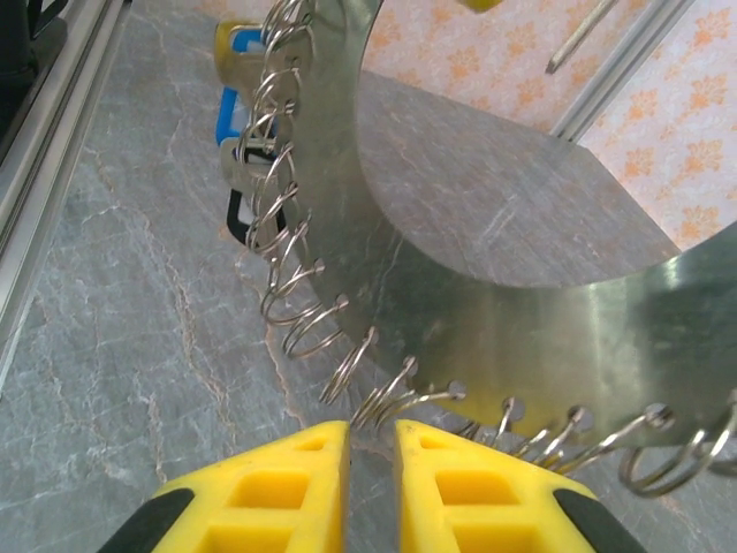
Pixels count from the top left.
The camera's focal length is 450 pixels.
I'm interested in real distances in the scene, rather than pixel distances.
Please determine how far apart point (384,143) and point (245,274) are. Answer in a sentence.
The vector from point (384,143) to point (245,274) has a length of 25.4 cm.
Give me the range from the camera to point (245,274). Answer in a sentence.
Relative to the camera, point (245,274) sits at a depth of 27.0 cm.
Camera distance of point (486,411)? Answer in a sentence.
From the viewpoint of this photo, point (486,411) is 9.0 cm away.
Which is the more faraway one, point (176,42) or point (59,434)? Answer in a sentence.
Of the two, point (176,42) and point (59,434), the farther is point (176,42).
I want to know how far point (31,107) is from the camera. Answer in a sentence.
The camera sees point (31,107) at a depth of 29.1 cm.
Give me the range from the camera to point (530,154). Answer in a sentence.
Seen from the camera, point (530,154) lies at a depth of 63.0 cm.
